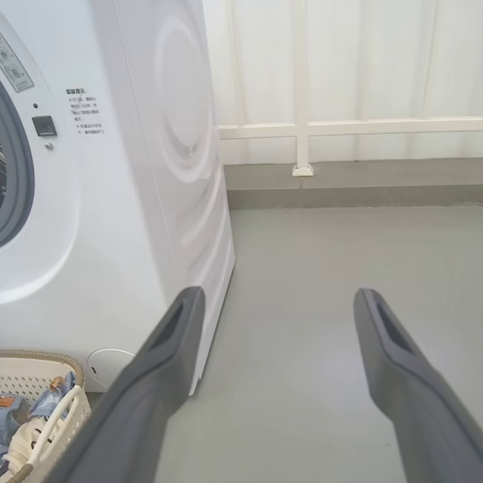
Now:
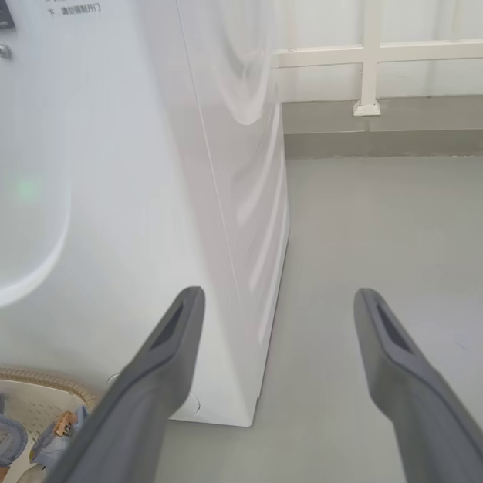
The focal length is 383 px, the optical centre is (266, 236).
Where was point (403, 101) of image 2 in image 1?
[335, 164]
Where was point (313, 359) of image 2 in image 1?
[242, 355]
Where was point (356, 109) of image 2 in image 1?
[294, 171]
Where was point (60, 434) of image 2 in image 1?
[52, 391]
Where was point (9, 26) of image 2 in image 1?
[54, 134]
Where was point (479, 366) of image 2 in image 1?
hidden
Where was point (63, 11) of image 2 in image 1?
[85, 132]
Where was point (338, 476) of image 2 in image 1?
[250, 429]
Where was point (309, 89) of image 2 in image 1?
[258, 153]
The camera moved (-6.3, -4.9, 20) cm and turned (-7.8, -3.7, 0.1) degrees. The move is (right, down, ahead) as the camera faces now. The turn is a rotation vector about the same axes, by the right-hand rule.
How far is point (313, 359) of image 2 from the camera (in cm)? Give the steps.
In image 1: (242, 355)
Lens distortion: small
Without the rotation = (242, 355) rotated by (7.8, 3.7, -0.1) degrees = (267, 300)
Shift in y = 300 − 359 = -59 px
Pixels from centre = 300 − 236 = 64 px
Depth = (focal length × move down − pixels from centre × move ahead) / shift = (383 × (-4.9) − 64 × 20) / (-59) = (-1876.7 − 1280) / (-59) = -3156.7 / (-59) = 53.5 cm
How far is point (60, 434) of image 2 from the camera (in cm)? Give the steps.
In image 1: (52, 391)
Lens distortion: small
Without the rotation = (52, 391) rotated by (7.8, 3.7, -0.1) degrees = (92, 330)
Shift in y = 330 − 434 = -104 px
Pixels from centre = 330 − 236 = 94 px
Depth = (focal length × move down − pixels from centre × move ahead) / shift = (383 × (-4.9) − 94 × 20) / (-104) = (-1876.7 − 1880) / (-104) = -3756.7 / (-104) = 36.1 cm
